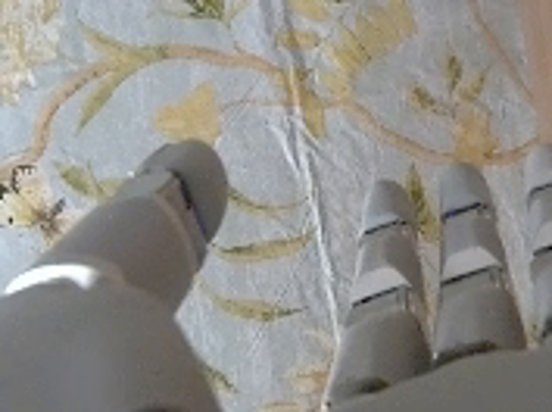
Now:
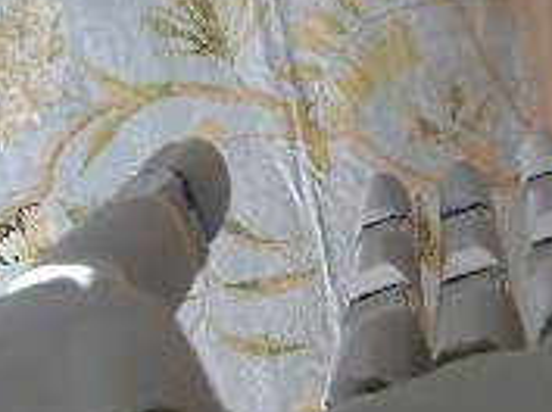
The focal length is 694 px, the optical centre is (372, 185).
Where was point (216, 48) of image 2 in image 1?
[213, 11]
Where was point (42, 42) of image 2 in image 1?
[37, 1]
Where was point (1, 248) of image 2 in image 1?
out of view
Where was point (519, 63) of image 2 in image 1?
[519, 33]
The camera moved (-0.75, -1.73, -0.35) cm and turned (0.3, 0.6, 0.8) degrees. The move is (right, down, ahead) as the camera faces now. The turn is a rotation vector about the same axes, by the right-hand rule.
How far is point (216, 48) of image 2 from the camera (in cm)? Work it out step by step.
Same point in image 1: (213, 11)
Lens distortion: small, but non-square pixels can throw off triangulation
Depth by eye ≈ 46.2 cm
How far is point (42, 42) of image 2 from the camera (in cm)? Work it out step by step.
Same point in image 1: (37, 1)
Lens distortion: small, but non-square pixels can throw off triangulation
Depth by eye ≈ 45.2 cm
